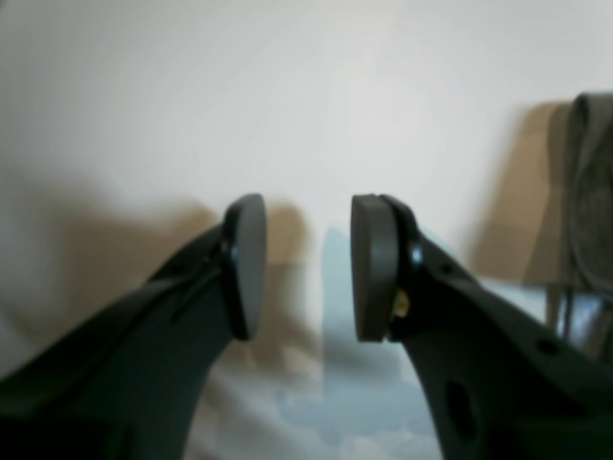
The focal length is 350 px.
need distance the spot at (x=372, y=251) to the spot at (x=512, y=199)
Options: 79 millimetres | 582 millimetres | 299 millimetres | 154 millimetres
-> 79 millimetres
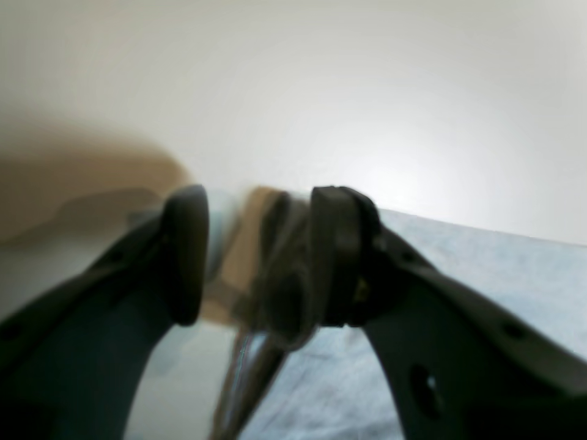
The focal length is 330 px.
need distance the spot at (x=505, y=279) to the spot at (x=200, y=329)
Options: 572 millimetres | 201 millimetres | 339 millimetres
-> 201 millimetres
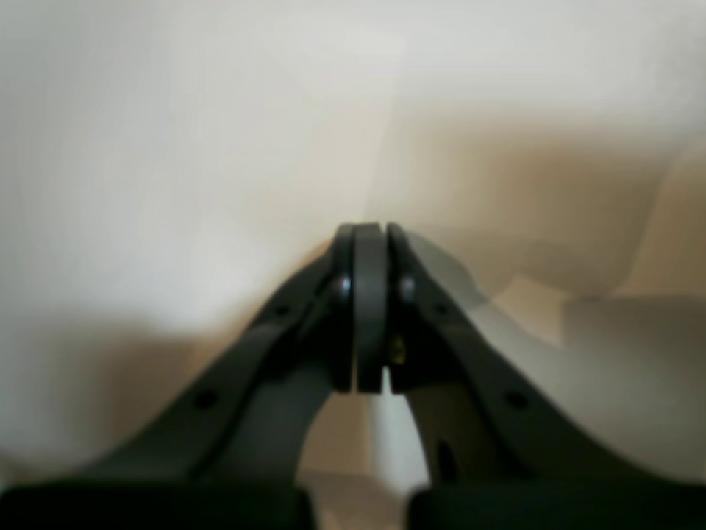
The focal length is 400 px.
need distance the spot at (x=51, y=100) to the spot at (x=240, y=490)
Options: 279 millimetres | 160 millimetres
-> 160 millimetres
